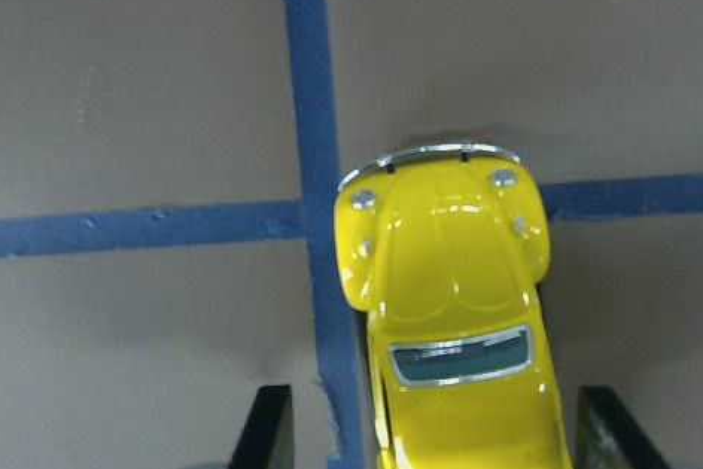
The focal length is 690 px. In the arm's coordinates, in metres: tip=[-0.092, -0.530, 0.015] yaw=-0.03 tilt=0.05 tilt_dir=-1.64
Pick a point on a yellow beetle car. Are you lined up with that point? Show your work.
Yellow beetle car: pixel (447, 304)
Spot straight below the gripper: (432, 419)
Error right in the image ≈ 0.001 m
Error up in the image ≈ 0.034 m
Image right, in the arm's axes = (cos(yaw), sin(yaw)) = (cos(-0.03), sin(-0.03)) = (1.000, -0.030)
Image up, in the arm's axes = (-sin(yaw), cos(yaw)) = (0.030, 1.000)
Move = error right × image right + error up × image up = 0.001 × (1.000, -0.030) + 0.034 × (0.030, 1.000) = (0.002, 0.034) m
New position = tip + move = (-0.092, -0.530) + (0.002, 0.034) = (-0.090, -0.496) m
Distance to move = √(0.002² + 0.034²) = 0.034 m
Lined up (within 0.02 m)? 0.034 ≥ 0.02, so no
